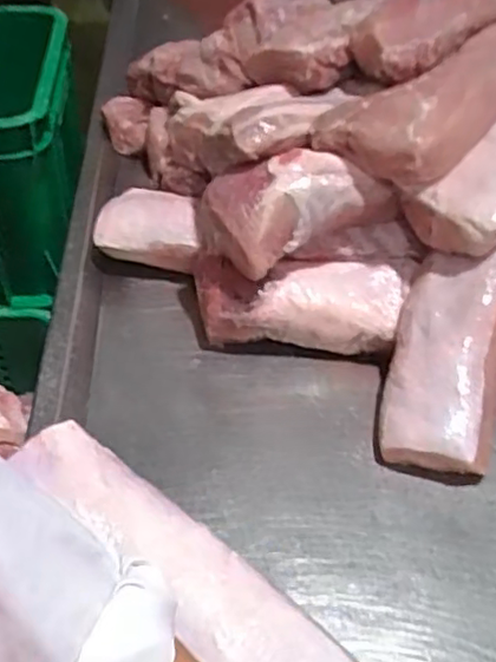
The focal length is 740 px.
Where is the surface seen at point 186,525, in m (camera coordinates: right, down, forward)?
(-0.050, 0.156, 0.583)

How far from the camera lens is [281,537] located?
629 millimetres

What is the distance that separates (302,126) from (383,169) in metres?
0.093

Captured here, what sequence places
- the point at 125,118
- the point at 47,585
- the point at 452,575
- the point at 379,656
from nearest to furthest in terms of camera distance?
1. the point at 47,585
2. the point at 379,656
3. the point at 452,575
4. the point at 125,118

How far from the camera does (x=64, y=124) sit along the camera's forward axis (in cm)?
98.2

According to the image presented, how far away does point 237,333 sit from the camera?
2.625 ft

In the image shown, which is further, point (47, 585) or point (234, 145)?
point (234, 145)

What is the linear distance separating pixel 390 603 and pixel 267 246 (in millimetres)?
366

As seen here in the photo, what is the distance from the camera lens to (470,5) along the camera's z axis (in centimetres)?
86.8

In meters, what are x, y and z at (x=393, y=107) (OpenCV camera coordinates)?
(0.145, -0.222, 0.754)

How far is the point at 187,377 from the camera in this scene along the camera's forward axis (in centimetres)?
77.6

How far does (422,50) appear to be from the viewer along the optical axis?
816mm

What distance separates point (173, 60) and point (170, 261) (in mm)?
396

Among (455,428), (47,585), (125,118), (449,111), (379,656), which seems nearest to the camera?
(47,585)

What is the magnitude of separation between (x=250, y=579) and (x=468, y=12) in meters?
0.686

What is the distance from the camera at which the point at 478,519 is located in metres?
0.656

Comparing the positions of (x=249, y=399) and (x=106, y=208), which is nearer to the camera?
(x=249, y=399)

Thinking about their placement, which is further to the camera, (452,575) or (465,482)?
(465,482)

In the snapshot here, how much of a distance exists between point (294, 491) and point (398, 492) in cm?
9.7

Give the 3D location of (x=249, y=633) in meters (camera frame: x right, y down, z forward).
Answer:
(0.001, 0.212, 0.506)

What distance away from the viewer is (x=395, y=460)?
2.264ft

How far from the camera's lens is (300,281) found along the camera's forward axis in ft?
2.582

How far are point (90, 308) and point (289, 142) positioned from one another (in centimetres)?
28.6
